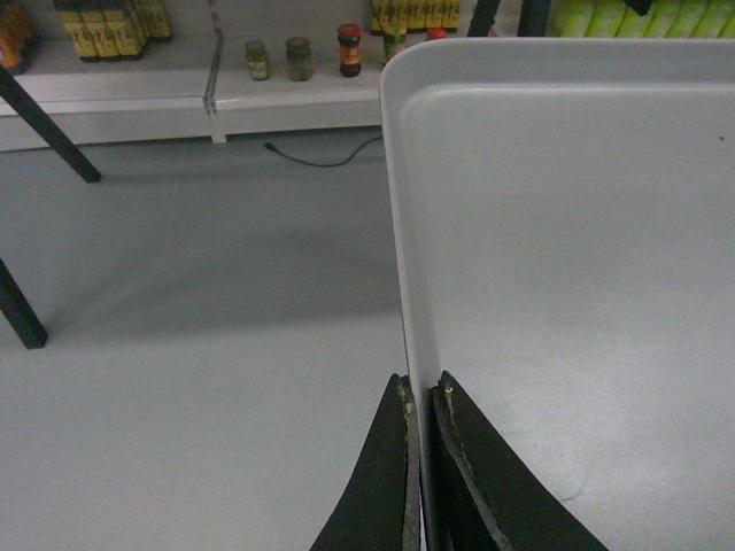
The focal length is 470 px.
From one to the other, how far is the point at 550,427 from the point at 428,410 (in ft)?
0.099

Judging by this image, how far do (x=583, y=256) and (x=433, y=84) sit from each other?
86 mm

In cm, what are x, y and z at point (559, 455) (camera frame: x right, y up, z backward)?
(4.0, -3.7, -9.9)

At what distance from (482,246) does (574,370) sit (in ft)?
0.139

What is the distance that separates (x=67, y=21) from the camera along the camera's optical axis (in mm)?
1283

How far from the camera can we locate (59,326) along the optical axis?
1.014 metres

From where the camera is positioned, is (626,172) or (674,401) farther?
(626,172)

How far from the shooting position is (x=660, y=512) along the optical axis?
94 mm

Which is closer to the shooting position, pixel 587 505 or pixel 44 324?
pixel 587 505

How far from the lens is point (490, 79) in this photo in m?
0.176

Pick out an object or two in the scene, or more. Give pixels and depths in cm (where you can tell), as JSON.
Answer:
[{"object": "thin tray", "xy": [574, 253], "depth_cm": 13.3}, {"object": "cable", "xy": [323, 165]}]

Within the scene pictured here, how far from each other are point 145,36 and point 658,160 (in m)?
1.672

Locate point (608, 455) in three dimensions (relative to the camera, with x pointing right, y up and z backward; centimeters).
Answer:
(5.0, -3.7, -9.9)

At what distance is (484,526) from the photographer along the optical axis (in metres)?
0.067

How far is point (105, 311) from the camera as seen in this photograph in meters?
1.040

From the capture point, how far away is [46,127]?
1083mm

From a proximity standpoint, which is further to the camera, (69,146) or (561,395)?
(69,146)

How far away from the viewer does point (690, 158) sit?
161 mm
